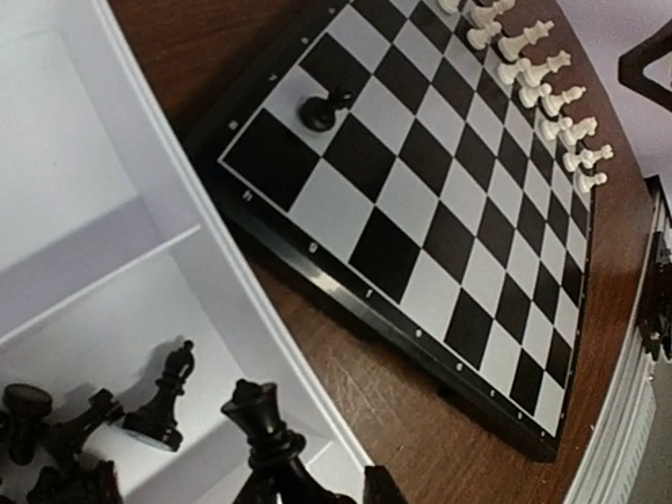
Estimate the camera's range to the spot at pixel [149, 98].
4.7 inches
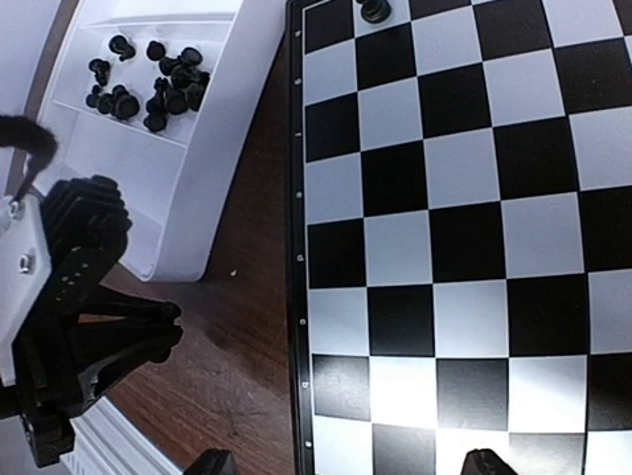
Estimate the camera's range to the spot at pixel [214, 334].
10.8 inches
